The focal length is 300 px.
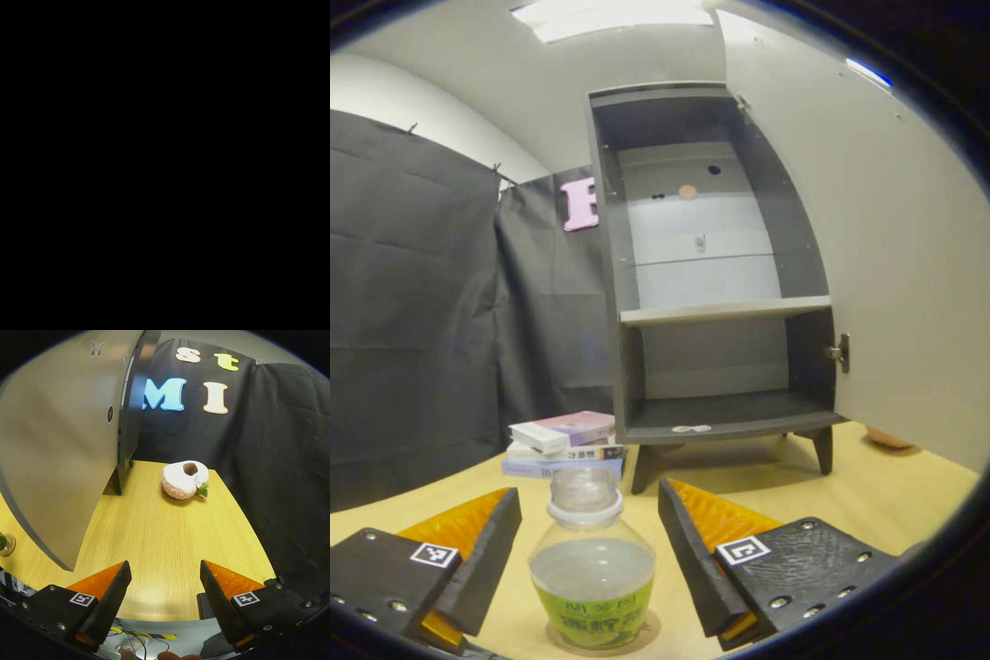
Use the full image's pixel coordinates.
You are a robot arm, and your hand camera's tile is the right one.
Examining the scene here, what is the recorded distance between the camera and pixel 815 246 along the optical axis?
1.523ft

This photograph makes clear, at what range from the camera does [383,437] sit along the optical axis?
0.53 m

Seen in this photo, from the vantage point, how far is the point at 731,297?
2.464 feet

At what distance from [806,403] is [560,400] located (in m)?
0.88

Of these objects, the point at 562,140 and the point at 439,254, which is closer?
the point at 439,254

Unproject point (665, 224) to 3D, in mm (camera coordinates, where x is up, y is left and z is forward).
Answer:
(326, -30, 769)

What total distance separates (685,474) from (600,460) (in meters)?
0.20

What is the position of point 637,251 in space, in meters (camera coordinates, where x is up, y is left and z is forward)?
(0.243, 0.053, 0.769)

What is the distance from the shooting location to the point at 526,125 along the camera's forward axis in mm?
1942

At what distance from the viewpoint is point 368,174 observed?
19.37 inches

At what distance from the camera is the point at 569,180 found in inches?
50.92

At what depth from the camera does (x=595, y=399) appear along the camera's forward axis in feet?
3.46

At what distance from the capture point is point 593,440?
2.082 feet

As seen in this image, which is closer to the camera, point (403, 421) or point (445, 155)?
point (403, 421)

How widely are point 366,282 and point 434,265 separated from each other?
31.4cm

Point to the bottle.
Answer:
(591, 573)

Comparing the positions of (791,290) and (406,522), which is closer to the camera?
(406,522)

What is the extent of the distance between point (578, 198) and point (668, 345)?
994mm
